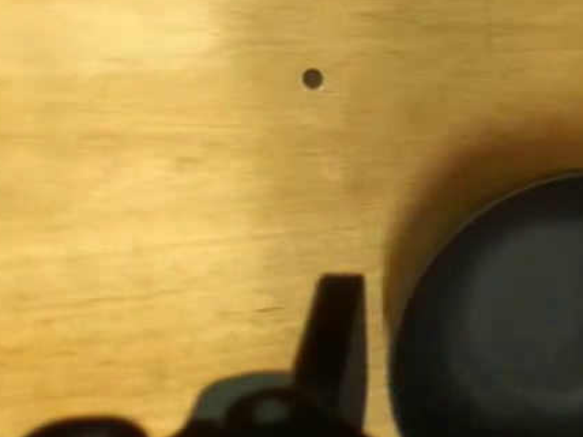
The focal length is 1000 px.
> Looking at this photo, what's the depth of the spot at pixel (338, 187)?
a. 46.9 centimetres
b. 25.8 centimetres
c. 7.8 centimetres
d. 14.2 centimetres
a
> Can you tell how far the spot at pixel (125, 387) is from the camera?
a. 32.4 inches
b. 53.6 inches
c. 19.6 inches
c
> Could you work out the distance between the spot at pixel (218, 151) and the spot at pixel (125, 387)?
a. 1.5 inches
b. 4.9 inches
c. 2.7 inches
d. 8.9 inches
b
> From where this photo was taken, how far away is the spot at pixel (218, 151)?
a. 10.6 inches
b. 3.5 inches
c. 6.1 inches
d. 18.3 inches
d
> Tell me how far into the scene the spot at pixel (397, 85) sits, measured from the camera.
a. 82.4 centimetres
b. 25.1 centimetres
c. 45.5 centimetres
c
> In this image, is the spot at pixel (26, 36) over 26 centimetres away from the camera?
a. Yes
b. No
a
